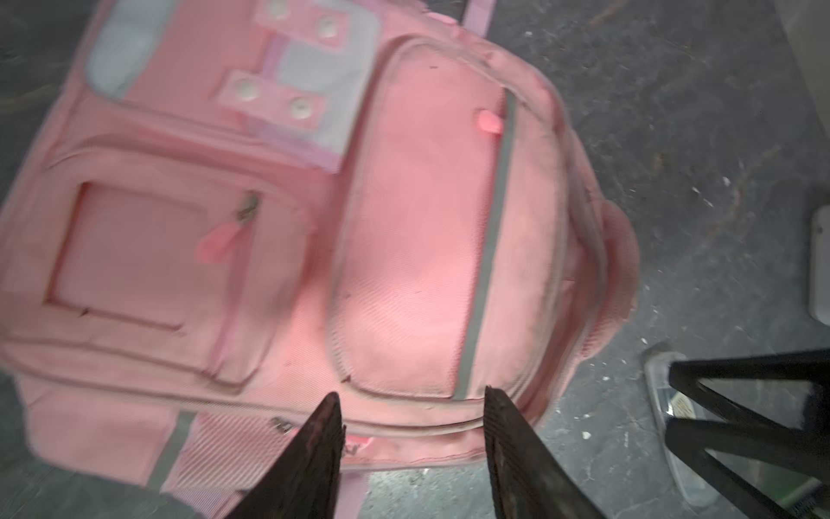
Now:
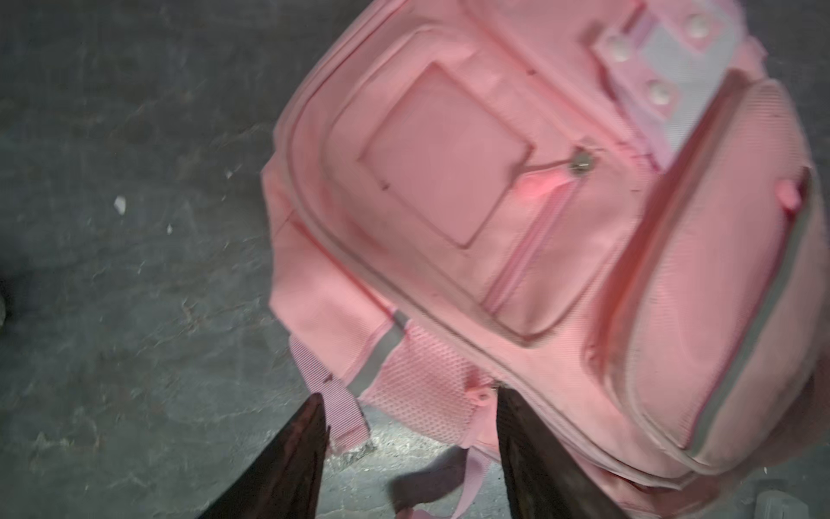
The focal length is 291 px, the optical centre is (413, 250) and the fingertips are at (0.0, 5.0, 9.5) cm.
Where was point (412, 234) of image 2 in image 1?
[122, 341]
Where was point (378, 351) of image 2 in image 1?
[175, 441]
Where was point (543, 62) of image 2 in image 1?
[184, 133]
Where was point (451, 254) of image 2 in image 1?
[167, 340]
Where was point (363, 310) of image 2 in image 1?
[144, 413]
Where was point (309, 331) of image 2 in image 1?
[90, 459]
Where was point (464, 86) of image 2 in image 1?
[123, 188]
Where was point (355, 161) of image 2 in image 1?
[43, 305]
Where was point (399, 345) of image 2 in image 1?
[194, 424]
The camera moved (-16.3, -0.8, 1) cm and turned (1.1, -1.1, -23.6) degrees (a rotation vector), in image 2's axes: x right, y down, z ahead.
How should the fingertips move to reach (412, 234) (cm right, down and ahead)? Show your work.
Same point in image 1: (122, 341)
Lens distortion: small
Without the rotation = (122, 341) rotated by (-1.1, 1.1, 23.6) degrees = (119, 224)
Disparity in x = 119 − 412 = -293 px
Pixels from centre = 119 − 413 = -294 px
Depth = (focal length × move right − pixels from centre × move ahead) / disparity = (291 × (-16.3) − (-294) × 1) / (-293) = (-4743.3 − (-294)) / (-293) = -4449.3 / (-293) = 15.2 cm
Right of the camera = (x − centre x) × depth / focal length = (412 − 413) × 15.2 / 291 = -0.1 cm
Down from the camera = (y − centre y) × depth / focal length = (234 − 250) × 15.2 / 291 = -0.8 cm
Offset = (right, down, depth) − fingertips = (-0.1, -0.8, 15.2) − (0.0, 5.0, 9.5) = (-0.1, -5.8, 5.7) cm
Between the fingers? no
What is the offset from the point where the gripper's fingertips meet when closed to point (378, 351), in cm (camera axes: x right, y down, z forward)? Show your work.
Same point in image 1: (175, 441)
Lens distortion: small
Without the rotation = (175, 441) rotated by (-1.1, 1.1, 23.6) degrees = (125, 336)
Disparity in x = 125 − 378 = -253 px
Pixels from centre = 125 − 413 = -288 px
Depth = (focal length × move right − pixels from centre × move ahead) / disparity = (291 × (-16.3) − (-288) × 1) / (-253) = (-4743.3 − (-288)) / (-253) = -4455.3 / (-253) = 17.6 cm
Right of the camera ≈ -2.1 cm
Down from the camera ≈ 5.8 cm
Offset = (right, down, depth) − fingertips = (-2.1, 5.8, 17.6) − (0.0, 5.0, 9.5) = (-2.1, 0.8, 8.1) cm
Between the fingers? no
